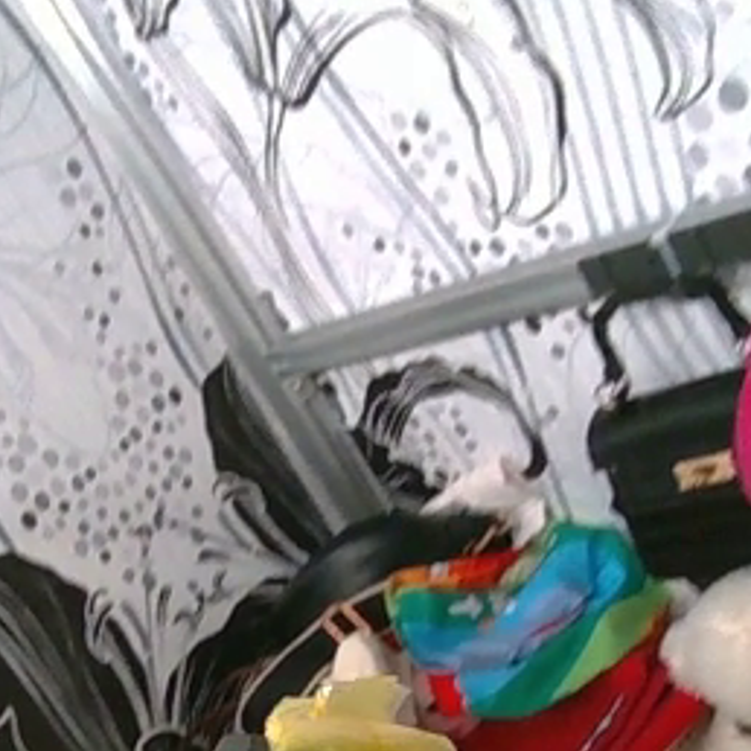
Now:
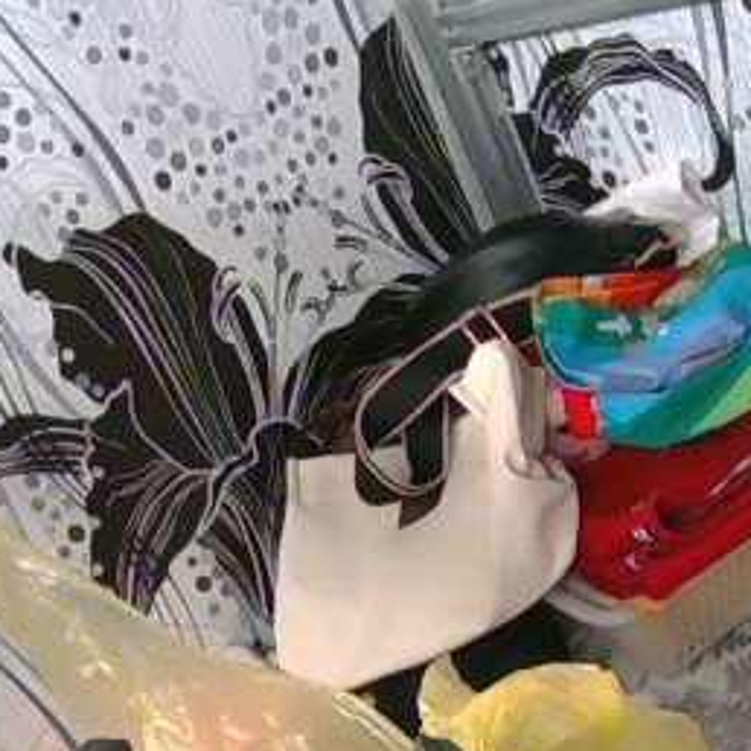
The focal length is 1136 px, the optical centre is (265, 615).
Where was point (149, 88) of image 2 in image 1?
[9, 441]
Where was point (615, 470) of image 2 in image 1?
[488, 743]
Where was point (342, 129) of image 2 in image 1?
[192, 456]
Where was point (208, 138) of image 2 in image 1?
[68, 477]
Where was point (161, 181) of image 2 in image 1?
[27, 521]
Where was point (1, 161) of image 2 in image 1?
out of view
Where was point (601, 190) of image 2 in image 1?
[434, 487]
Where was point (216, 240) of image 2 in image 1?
[85, 568]
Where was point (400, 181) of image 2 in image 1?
[253, 496]
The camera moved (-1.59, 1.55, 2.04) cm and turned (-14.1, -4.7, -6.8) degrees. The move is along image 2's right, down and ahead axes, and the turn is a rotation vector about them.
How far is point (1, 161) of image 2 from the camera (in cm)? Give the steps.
Same point in image 1: out of view, so can't triangulate
Estimated depth ≈ 80.8 cm
